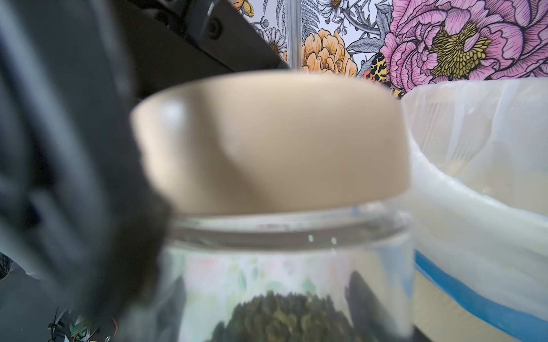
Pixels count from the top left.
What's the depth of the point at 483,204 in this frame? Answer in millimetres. around 109 millimetres
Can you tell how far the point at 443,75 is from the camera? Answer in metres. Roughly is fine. around 0.42 metres
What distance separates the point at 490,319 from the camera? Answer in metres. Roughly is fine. around 0.13 metres
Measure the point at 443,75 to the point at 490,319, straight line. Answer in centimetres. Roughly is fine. around 47 centimetres
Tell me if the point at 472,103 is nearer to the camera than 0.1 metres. nope
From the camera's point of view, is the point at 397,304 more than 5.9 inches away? yep
